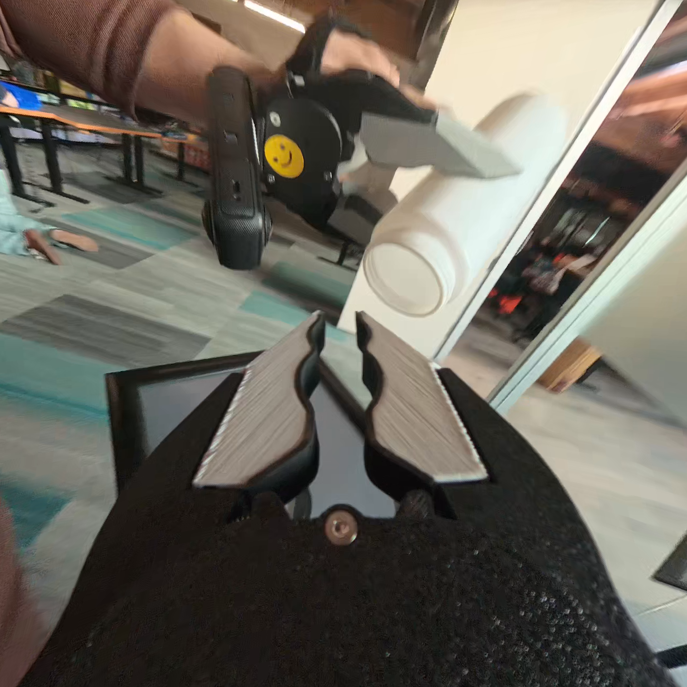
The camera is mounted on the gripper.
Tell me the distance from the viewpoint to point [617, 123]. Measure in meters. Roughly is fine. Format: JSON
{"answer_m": 4.65}
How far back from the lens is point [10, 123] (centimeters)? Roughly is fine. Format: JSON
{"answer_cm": 217}
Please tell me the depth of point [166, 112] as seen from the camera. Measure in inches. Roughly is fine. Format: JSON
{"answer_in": 10}
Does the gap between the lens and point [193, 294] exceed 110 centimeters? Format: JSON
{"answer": true}
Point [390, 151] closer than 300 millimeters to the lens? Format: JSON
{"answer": true}
